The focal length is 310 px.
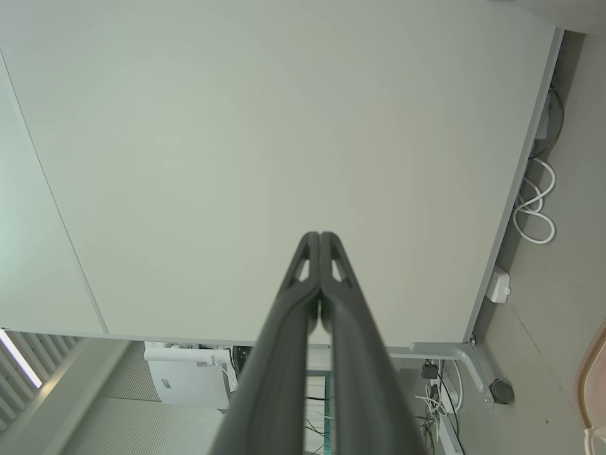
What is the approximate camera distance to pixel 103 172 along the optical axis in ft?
2.554

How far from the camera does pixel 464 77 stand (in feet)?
2.012

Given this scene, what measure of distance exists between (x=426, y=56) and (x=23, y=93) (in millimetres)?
877

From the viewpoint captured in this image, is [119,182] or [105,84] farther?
[119,182]

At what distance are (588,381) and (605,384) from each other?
2.6cm

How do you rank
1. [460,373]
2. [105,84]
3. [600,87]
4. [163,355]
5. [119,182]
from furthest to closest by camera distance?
1. [163,355]
2. [460,373]
3. [119,182]
4. [105,84]
5. [600,87]

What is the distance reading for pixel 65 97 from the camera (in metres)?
0.694

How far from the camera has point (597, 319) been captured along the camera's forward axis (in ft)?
1.783

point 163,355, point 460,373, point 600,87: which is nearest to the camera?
point 600,87

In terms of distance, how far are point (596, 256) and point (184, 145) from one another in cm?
89.9

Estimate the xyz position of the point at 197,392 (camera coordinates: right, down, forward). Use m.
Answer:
(-0.494, 0.767, 1.463)

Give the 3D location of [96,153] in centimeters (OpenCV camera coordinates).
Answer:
(-49.1, -17.6, 75.5)

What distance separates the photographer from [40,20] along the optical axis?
62.0 cm

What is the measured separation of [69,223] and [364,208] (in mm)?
792

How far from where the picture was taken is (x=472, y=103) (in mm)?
635

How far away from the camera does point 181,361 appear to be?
1.348 m

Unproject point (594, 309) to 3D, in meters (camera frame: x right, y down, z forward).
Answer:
(0.571, 0.161, 0.554)

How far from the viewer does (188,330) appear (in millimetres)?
1036

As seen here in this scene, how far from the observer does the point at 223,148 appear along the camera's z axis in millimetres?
727

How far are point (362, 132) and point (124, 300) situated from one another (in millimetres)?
871

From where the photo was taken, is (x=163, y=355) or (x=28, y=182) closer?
(x=28, y=182)

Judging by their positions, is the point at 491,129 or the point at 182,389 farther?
the point at 182,389

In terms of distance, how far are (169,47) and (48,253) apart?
27.57 inches
